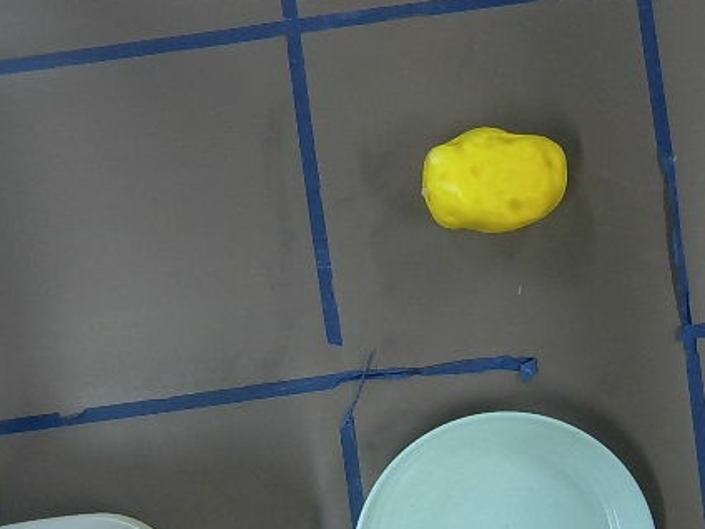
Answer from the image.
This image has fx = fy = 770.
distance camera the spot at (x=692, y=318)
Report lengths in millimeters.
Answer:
About 515 millimeters
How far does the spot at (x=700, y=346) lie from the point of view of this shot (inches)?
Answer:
About 20.3 inches
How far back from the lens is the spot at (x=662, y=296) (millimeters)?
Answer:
About 515 millimeters
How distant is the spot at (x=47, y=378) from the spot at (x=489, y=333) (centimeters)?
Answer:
About 29.9 centimeters
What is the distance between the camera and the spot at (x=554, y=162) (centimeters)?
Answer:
About 47.1 centimeters
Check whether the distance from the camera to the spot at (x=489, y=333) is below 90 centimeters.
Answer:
Yes
